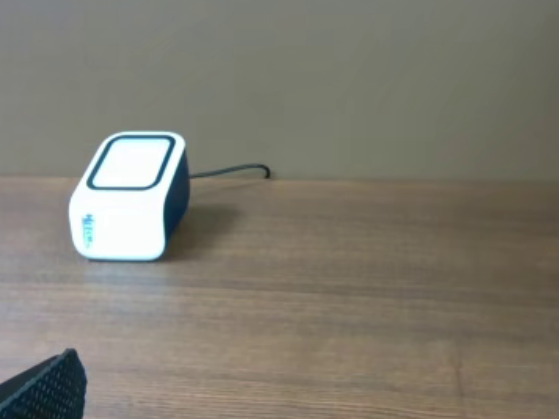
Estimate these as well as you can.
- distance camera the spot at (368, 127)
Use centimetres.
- The spot at (368, 127) sits about 60.1 centimetres away.
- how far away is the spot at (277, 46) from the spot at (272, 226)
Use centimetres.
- It comes to 20.5 centimetres.
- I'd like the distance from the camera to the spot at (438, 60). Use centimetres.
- 54.9 centimetres.
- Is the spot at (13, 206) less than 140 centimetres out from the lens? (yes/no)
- yes
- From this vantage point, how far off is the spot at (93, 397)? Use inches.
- About 13.7 inches from the camera.
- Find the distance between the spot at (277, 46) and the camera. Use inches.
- The spot at (277, 46) sits about 22.5 inches away.
